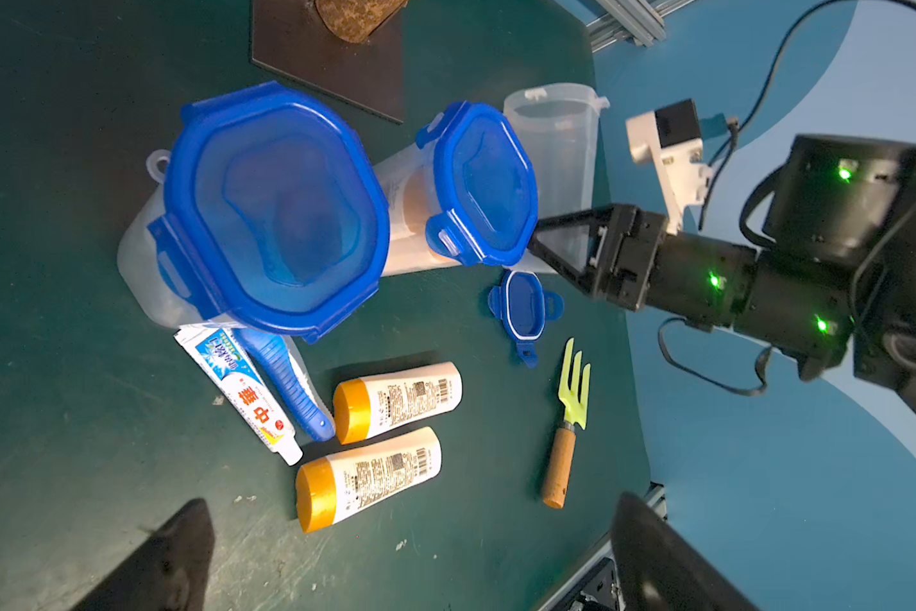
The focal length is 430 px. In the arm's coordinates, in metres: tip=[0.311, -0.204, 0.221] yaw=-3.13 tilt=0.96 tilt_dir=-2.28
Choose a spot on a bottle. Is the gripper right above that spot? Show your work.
Bottle: at (398, 396)
Going straight down, the gripper lands at: (162, 414)
Offset right in the picture: about 0.156 m
Offset up in the picture: about -0.001 m
Picture right, in the arm's axes = (cos(yaw), sin(yaw)) = (cos(-3.13), sin(-3.13)) = (-1.000, -0.012)
Picture up, in the arm's axes = (-sin(yaw), cos(yaw)) = (0.012, -1.000)
Move = offset right * picture right + offset up * picture up = 0.156 * (-1.000, -0.012) + (-0.001) * (0.012, -1.000) = (-0.156, -0.001) m
Goal = tip + move = (0.311, -0.204) + (-0.156, -0.001) = (0.155, -0.205) m
Length of the move = sqrt((-0.156)^2 + (-0.001)^2) = 0.156 m
Lined up (within 0.02 m)? 0.156 >= 0.02, so no
